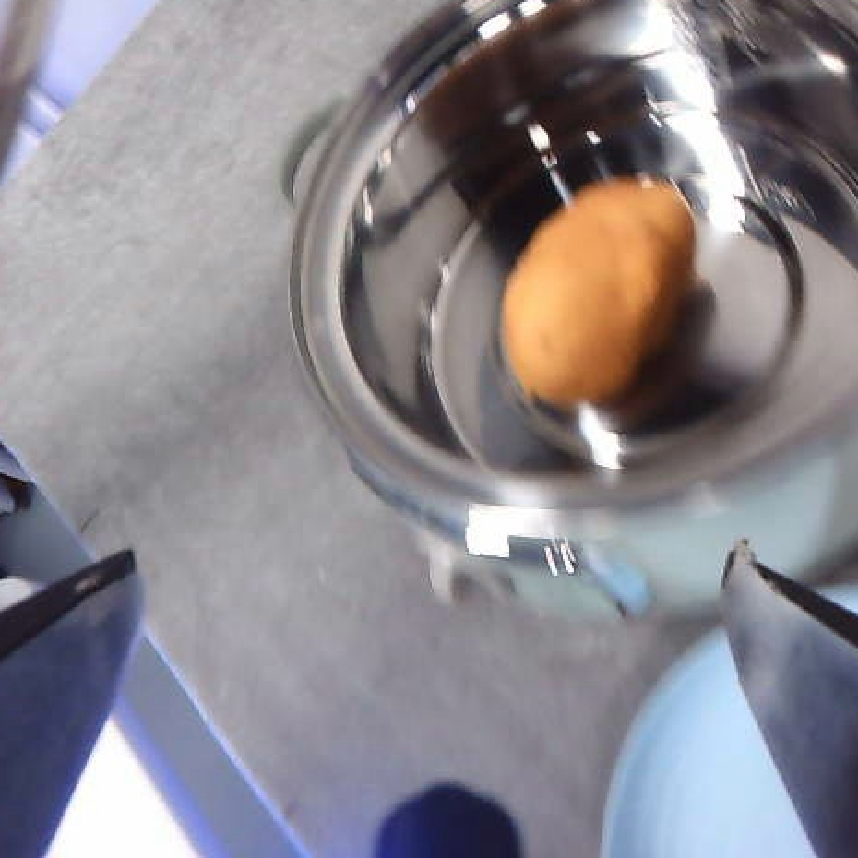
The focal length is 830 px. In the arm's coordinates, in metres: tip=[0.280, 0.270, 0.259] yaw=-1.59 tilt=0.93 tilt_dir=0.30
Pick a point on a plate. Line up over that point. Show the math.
Plate: at (698, 788)
Spot straight below the gripper: (657, 744)
Gap right in the image: about 0.011 m
Gap up in the image: about -0.015 m
Image right, in the arm's axes = (cos(yaw), sin(yaw)) = (cos(-1.59), sin(-1.59)) = (-0.019, -1.000)
Image up, in the arm's axes = (-sin(yaw), cos(yaw)) = (1.000, -0.019)
Move = gap right * image right + gap up * image up = 0.011 * (-0.019, -1.000) + (-0.015) * (1.000, -0.019) = (-0.015, -0.011) m
Goal = tip + move = (0.280, 0.270) + (-0.015, -0.011) = (0.265, 0.259) m
Length of the move = sqrt((-0.015)^2 + (-0.011)^2) = 0.019 m
Already lined up (within 0.02 m)? 0.019 < 0.02, so yes
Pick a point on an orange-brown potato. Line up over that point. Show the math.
Orange-brown potato: at (598, 281)
Spot straight below the gripper: (657, 744)
Gap right in the image: about 0.010 m, ignoring height (the point only appears left of the landing spot because of the viewpoint)
Gap up in the image: about 0.149 m
Image right, in the arm's axes = (cos(yaw), sin(yaw)) = (cos(-1.59), sin(-1.59)) = (-0.019, -1.000)
Image up, in the arm's axes = (-sin(yaw), cos(yaw)) = (1.000, -0.019)
Move = gap right * image right + gap up * image up = 0.010 * (-0.019, -1.000) + 0.149 * (1.000, -0.019) = (0.149, -0.013) m
Goal = tip + move = (0.280, 0.270) + (0.149, -0.013) = (0.429, 0.257) m
Length of the move = sqrt(0.149^2 + (-0.013)^2) = 0.150 m
Already lined up (within 0.02 m)? 0.150 >= 0.02, so no
